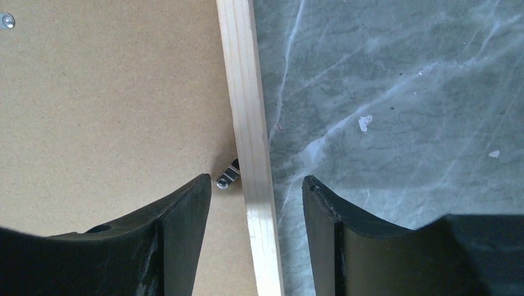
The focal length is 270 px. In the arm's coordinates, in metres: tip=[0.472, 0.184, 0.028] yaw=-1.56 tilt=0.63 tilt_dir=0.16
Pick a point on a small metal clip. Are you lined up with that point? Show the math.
Small metal clip: at (230, 176)
Going straight down, the gripper lands at: (257, 178)
Offset right in the picture ≈ -0.018 m
Offset up in the picture ≈ -0.004 m
Picture right, in the arm's axes = (cos(yaw), sin(yaw)) = (cos(-1.56), sin(-1.56)) = (0.011, -1.000)
Picture up, in the arm's axes = (-sin(yaw), cos(yaw)) = (1.000, 0.011)
Move = offset right × picture right + offset up × picture up = -0.018 × (0.011, -1.000) + (-0.004) × (1.000, 0.011) = (-0.004, 0.018) m
Goal = tip + move = (0.472, 0.184) + (-0.004, 0.018) = (0.468, 0.202) m
Distance to move = √((-0.004)² + 0.018²) = 0.018 m
Lined up (within 0.02 m)? 0.018 < 0.02, so yes
